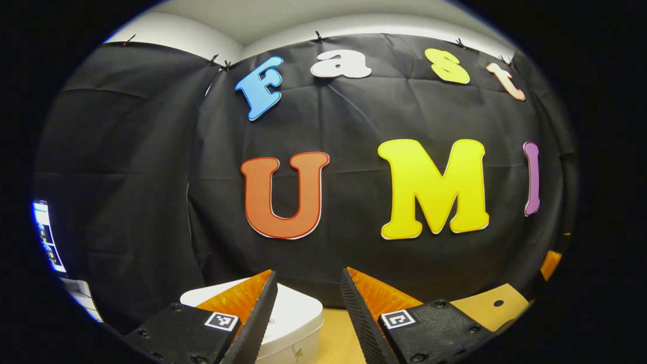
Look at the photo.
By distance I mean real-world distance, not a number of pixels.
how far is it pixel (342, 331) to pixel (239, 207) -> around 60.2 cm
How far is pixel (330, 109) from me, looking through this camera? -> around 57.1 cm
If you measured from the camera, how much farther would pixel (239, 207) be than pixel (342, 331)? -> around 22.0 cm
